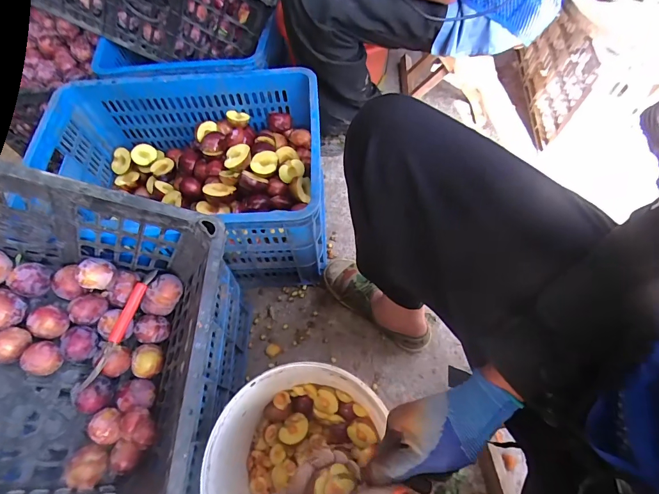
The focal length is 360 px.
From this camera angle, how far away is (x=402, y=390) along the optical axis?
2.412 ft

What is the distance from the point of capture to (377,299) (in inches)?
28.12

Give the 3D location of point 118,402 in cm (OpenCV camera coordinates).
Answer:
(-30.8, 22.7, 53.1)

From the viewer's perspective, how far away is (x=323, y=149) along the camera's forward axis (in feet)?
3.322

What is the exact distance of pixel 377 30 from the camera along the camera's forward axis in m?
0.670

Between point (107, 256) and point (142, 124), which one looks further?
point (142, 124)

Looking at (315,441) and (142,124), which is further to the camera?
(142,124)

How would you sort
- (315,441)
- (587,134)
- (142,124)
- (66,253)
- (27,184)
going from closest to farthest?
(27,184), (66,253), (315,441), (142,124), (587,134)

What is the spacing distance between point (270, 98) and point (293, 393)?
59.4 centimetres

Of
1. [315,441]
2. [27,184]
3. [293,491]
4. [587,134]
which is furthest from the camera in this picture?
[587,134]

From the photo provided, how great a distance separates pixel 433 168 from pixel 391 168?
0.146 ft

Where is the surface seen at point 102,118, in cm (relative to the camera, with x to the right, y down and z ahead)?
(-49.7, -28.3, 79.7)

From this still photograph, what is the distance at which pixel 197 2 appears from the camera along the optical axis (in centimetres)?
72.1

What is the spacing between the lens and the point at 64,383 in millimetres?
535

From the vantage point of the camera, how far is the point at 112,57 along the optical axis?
0.825m

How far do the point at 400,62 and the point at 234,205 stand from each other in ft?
2.496

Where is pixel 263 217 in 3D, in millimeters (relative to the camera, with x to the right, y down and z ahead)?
(-104, -46, 577)

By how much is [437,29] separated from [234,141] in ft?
1.497

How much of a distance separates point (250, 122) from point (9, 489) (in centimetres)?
72.7

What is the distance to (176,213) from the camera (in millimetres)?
445

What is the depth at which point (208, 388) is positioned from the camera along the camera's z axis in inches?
22.30

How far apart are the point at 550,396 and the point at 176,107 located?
81.9 centimetres

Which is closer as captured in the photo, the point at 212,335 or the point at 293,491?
the point at 293,491
